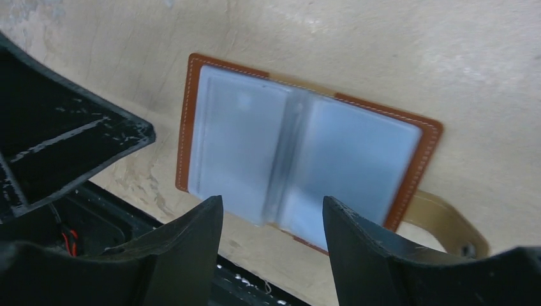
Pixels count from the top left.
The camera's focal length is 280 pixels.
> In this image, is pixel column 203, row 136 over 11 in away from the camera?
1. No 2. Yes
1.
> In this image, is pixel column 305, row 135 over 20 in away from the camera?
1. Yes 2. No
2.
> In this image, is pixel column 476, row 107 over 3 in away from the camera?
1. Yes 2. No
1.
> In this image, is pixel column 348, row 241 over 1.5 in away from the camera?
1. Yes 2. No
1.
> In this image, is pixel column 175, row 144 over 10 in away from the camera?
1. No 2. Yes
1.
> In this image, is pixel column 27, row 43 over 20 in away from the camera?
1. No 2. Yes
1.
